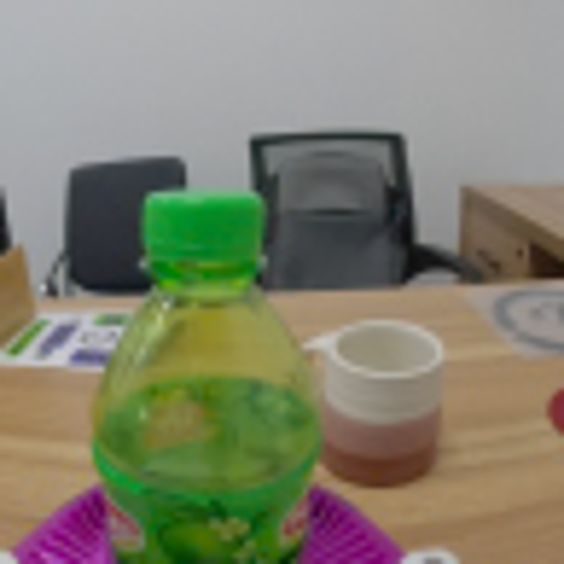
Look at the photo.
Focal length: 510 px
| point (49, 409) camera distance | 37.7 centimetres |
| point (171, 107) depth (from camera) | 158.2 centimetres |
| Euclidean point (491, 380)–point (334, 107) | 136.4 centimetres |
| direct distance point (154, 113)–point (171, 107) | 6.2 centimetres |
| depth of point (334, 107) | 160.3 centimetres |
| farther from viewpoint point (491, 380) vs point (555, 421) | Point (491, 380) |
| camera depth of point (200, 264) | 9.7 centimetres |
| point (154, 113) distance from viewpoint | 158.6 centimetres |
